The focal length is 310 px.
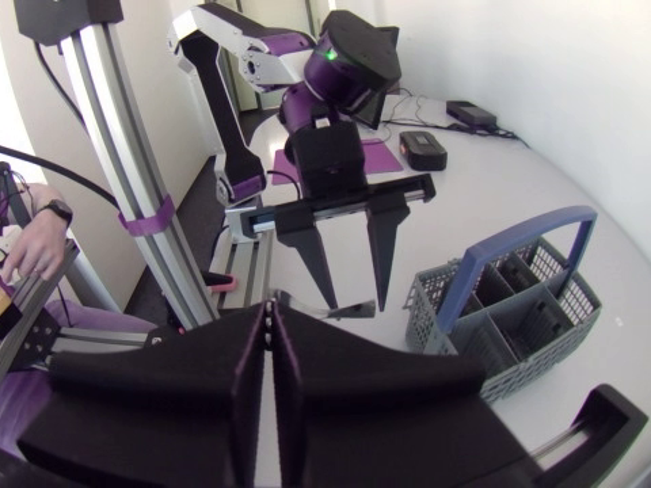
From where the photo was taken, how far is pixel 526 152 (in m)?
0.86

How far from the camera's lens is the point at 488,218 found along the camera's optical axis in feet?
1.96

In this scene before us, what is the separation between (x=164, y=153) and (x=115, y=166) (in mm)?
2173

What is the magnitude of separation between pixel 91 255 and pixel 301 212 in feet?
4.56

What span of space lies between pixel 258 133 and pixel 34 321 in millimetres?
1020

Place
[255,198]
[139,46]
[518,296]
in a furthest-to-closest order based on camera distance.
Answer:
[139,46] → [255,198] → [518,296]

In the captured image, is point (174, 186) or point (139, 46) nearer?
point (139, 46)

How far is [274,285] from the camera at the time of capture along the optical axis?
50.3 centimetres

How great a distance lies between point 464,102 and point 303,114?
1.25 meters

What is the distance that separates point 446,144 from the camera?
36.33 inches

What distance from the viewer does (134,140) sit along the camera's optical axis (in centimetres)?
17.0

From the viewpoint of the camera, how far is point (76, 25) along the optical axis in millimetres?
100

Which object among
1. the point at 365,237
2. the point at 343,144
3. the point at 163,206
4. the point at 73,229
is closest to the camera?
the point at 343,144

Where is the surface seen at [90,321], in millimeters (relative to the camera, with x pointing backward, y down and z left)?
(-506, 179, 495)

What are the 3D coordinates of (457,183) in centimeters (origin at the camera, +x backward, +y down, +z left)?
(-71.9, -14.5, -33.8)

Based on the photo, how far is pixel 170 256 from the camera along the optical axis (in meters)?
0.22

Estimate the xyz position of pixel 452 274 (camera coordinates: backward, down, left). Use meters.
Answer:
(-0.351, 0.038, -0.155)

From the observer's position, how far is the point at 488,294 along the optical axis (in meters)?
0.35

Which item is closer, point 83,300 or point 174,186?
point 83,300

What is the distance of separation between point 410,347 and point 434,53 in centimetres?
165.0

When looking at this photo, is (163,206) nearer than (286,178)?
Yes

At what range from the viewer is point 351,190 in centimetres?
23.4

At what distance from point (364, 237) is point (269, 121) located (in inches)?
36.74
